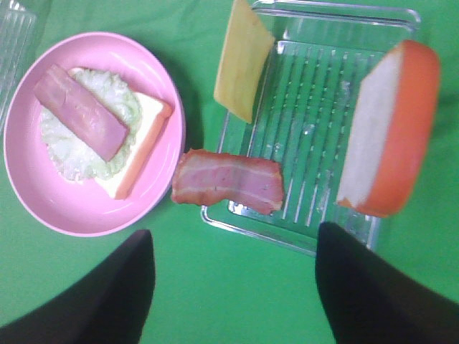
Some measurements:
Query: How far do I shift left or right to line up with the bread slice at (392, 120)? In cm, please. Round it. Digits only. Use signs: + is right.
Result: 8
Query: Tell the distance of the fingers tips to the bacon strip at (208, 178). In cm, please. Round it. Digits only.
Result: 17
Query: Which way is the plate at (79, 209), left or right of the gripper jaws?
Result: left
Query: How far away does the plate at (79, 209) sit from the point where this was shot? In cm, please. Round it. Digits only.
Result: 38
